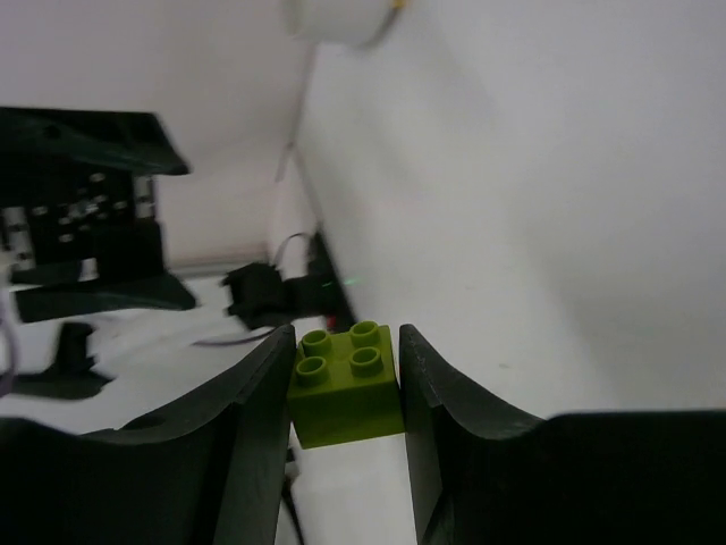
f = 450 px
Checking: how far is the spot at pixel (480, 487) from my camera right now? Use inches. A rough figure will do.
2 in.
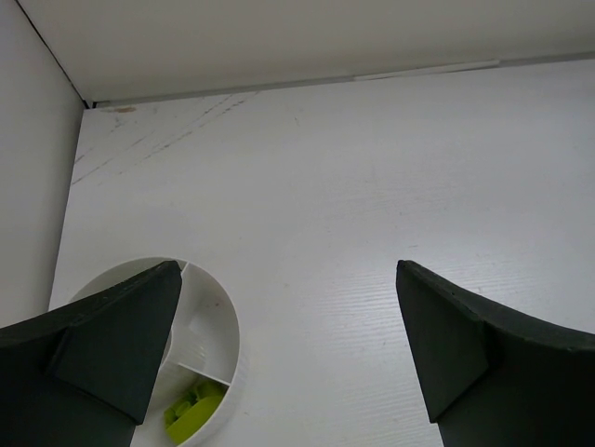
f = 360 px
Checking: how far is the spot at pixel (90, 268) from my camera right now?
A) 15 in B) 5 in C) 9 in
A
